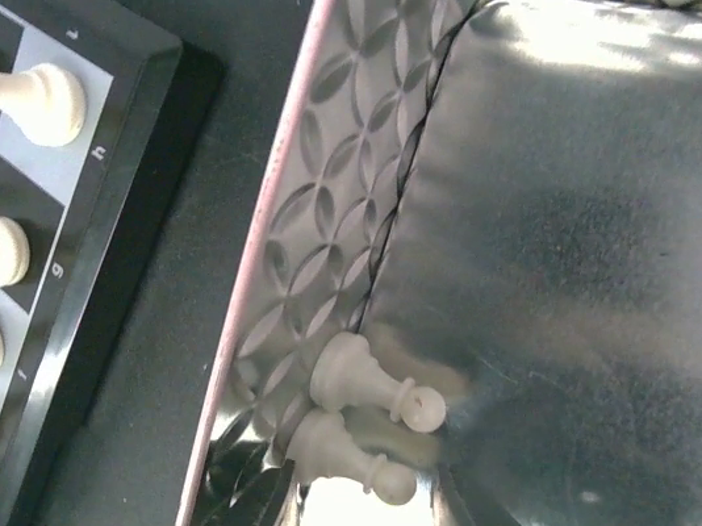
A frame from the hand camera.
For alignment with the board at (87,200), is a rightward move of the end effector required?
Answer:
nope
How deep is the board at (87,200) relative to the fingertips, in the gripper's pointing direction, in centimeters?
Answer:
4.7
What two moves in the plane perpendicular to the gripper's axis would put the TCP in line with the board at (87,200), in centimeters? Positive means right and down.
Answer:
-6.5, -4.3
